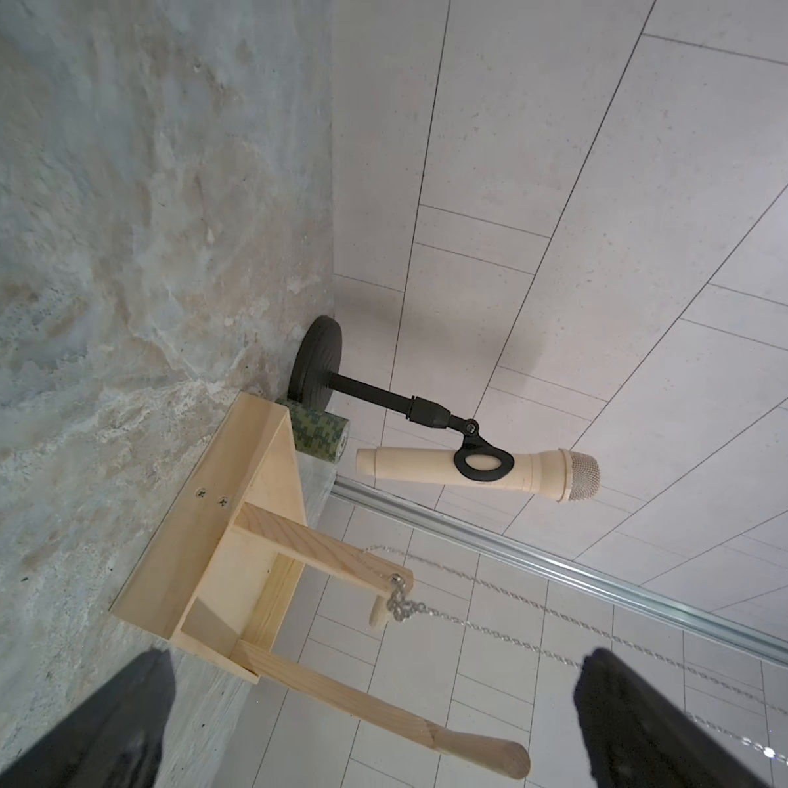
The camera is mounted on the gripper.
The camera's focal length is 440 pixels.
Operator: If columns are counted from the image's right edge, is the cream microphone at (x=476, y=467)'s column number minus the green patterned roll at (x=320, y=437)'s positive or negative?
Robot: negative
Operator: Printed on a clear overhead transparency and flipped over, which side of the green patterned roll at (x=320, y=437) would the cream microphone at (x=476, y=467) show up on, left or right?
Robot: left
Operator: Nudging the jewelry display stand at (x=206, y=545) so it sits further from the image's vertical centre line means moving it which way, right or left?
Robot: left
